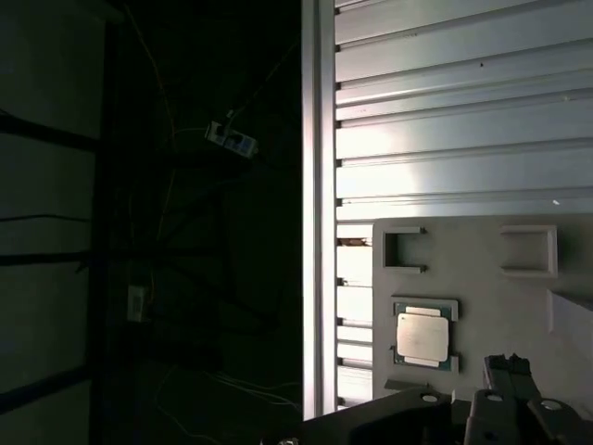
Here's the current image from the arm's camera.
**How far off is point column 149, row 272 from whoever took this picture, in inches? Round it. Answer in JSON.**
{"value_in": 64}

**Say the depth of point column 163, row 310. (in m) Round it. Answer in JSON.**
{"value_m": 1.58}

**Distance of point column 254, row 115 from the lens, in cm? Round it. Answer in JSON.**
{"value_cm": 141}

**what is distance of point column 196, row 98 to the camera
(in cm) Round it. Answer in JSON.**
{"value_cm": 152}

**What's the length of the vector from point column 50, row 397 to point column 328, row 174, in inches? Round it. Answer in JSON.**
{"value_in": 69}

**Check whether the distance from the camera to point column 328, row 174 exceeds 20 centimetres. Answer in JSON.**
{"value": true}

